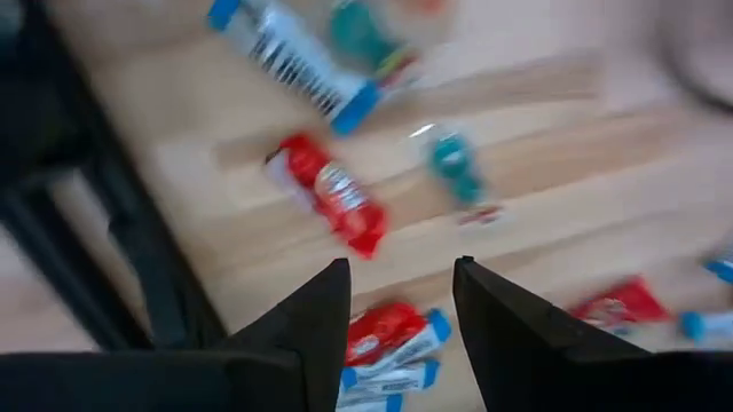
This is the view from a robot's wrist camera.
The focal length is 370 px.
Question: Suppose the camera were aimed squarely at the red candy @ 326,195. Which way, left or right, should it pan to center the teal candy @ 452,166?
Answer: right

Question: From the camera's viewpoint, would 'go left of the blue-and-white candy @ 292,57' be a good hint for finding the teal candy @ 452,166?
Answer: no

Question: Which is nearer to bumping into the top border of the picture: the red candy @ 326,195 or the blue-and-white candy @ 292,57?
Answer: the blue-and-white candy

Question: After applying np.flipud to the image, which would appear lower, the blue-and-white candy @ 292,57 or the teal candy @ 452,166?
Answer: the blue-and-white candy

